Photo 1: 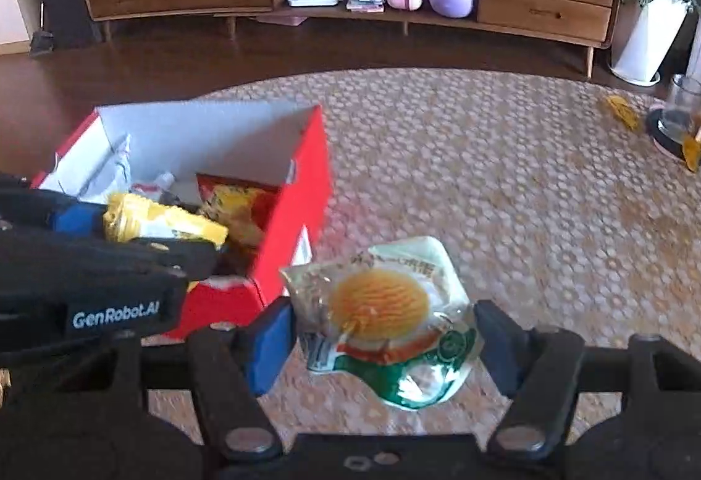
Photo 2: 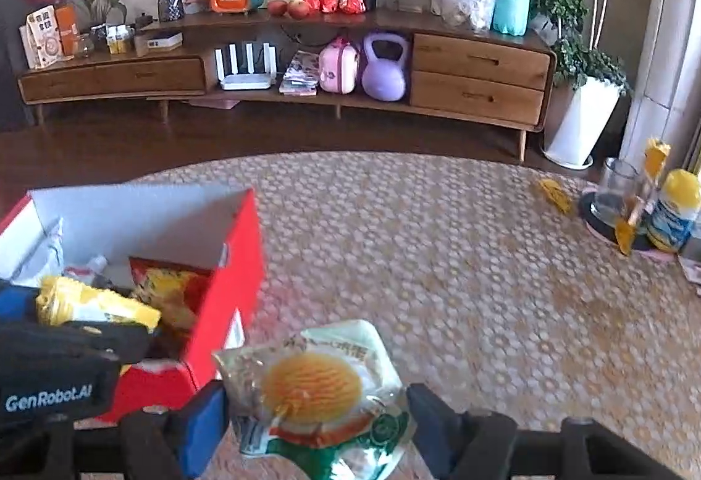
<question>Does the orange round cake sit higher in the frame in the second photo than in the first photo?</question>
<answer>no</answer>
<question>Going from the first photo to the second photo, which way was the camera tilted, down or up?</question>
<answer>up</answer>
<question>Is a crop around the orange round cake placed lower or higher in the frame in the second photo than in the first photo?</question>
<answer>lower</answer>
